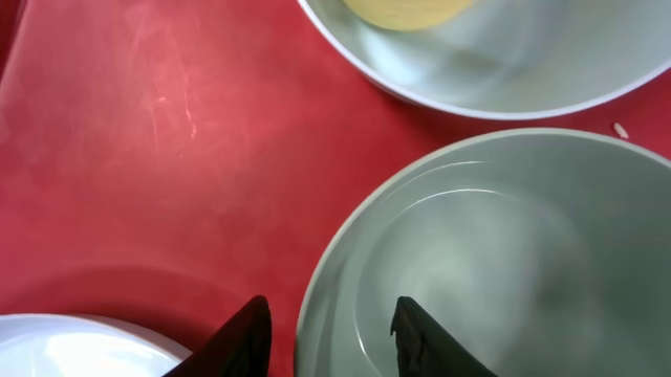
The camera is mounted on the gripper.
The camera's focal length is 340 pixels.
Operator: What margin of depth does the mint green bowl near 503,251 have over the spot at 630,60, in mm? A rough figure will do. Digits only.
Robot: 41
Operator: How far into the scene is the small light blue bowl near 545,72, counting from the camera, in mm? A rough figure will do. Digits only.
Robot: 110
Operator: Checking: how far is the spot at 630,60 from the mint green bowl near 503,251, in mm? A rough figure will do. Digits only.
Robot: 71
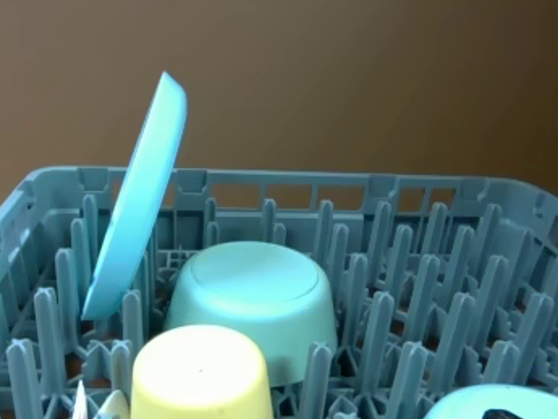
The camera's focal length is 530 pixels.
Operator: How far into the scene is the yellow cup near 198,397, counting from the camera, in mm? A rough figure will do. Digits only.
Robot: 200
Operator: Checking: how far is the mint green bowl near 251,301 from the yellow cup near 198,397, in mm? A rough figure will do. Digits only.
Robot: 110
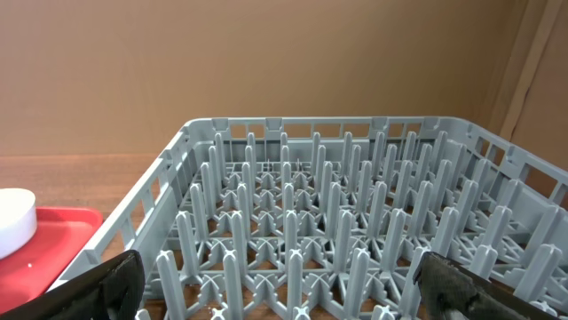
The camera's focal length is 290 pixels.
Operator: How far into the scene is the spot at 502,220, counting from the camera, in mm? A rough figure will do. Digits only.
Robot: 326
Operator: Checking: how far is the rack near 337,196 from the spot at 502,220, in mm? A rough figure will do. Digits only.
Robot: 188
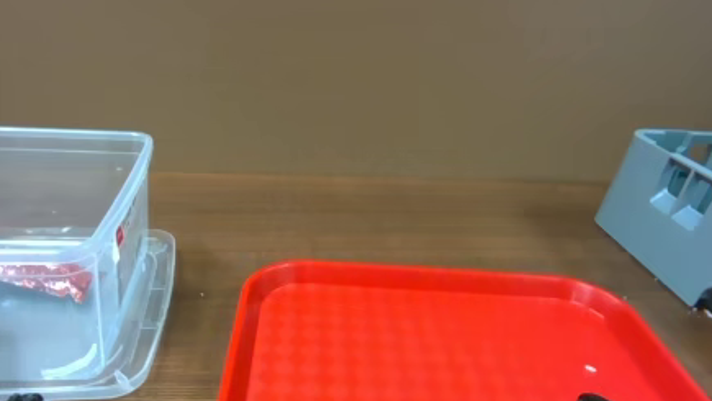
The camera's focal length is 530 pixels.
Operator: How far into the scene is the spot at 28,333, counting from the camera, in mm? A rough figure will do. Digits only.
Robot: 311
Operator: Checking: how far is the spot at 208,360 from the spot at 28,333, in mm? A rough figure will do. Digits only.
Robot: 113
